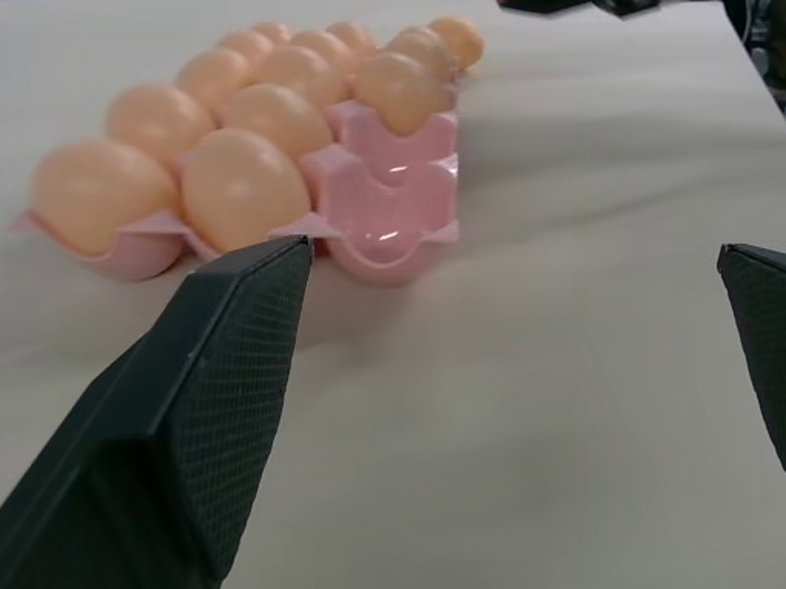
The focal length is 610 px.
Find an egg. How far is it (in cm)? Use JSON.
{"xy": [96, 187], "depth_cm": 16.4}
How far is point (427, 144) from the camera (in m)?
0.23
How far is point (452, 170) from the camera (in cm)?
19.3
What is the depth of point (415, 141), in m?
0.23
